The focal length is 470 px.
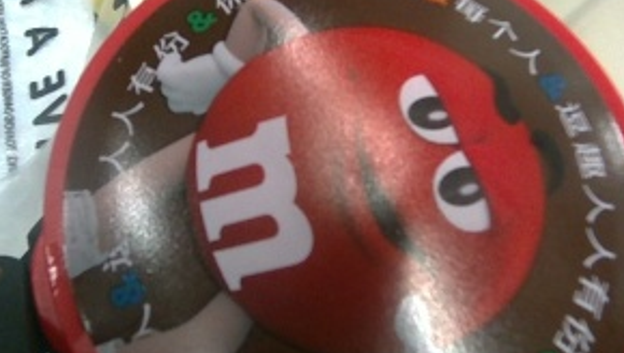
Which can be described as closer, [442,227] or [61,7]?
[442,227]

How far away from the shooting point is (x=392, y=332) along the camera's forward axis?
0.04 metres

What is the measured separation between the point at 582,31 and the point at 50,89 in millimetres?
224

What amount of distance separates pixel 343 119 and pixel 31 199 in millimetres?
156

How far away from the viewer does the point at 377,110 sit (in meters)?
0.05

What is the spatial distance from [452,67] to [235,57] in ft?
0.07

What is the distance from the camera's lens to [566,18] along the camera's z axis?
208mm

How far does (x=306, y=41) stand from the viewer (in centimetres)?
4.8

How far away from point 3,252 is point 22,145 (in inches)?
1.66

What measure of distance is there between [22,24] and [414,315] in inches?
8.18

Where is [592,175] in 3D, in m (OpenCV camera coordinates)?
(0.027, 0.000, 0.048)

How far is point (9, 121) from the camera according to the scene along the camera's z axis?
0.17 m

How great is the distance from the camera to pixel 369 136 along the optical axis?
46 mm

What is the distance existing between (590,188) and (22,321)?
0.190ft

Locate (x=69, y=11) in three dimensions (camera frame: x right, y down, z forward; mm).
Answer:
(-104, -71, 188)

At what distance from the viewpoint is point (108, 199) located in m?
0.04

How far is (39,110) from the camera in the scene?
0.17 meters

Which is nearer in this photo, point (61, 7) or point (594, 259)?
point (594, 259)

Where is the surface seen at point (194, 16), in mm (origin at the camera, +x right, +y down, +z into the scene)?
(-12, -17, 48)

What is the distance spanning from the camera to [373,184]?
4.5 centimetres

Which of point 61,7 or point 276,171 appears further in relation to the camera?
point 61,7
